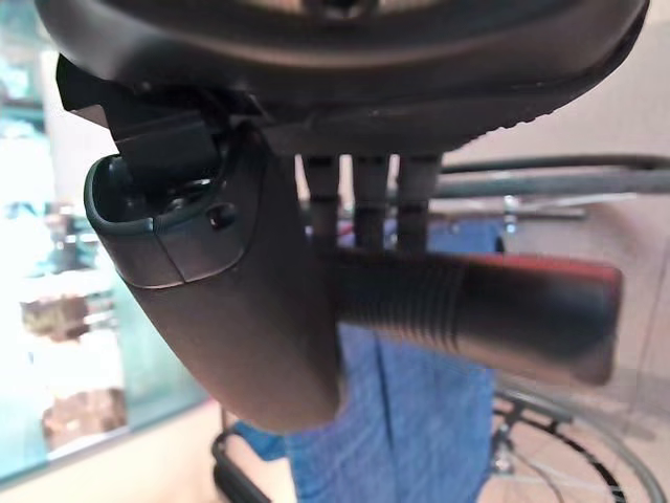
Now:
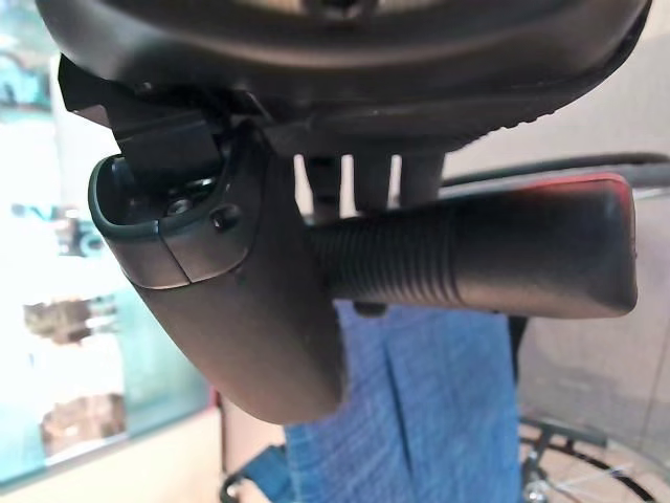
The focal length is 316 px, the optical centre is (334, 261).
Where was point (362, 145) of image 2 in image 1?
on the gripper
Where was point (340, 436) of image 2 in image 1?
hidden
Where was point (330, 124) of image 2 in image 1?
on the gripper
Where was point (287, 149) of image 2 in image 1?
on the gripper
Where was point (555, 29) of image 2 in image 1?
on the gripper
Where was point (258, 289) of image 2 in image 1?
on the gripper
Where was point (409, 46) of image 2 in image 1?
on the gripper
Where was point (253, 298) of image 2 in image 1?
on the gripper
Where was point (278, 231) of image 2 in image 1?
on the gripper
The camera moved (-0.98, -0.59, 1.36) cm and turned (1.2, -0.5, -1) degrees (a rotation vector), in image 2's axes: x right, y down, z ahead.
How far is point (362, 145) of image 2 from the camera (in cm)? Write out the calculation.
Match in image 1: it moves with the camera, so can't triangulate
Estimated depth: about 7.9 cm
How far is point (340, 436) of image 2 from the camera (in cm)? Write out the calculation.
Match in image 1: hidden, so can't triangulate
Estimated depth: about 17.8 cm
